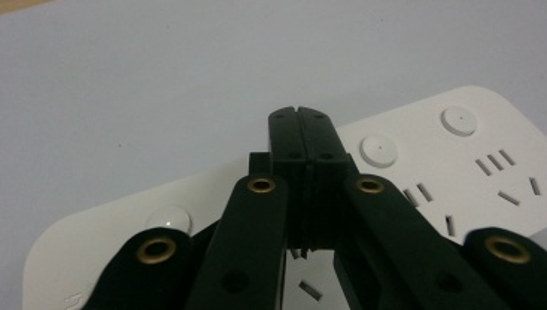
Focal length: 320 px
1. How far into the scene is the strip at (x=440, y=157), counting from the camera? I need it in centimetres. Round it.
13cm
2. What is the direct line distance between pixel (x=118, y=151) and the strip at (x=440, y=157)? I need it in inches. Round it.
6in
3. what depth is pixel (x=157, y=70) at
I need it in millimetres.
192mm
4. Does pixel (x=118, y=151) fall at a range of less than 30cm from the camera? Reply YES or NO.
YES
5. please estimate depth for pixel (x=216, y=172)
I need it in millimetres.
122mm
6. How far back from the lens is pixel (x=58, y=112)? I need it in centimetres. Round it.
17cm
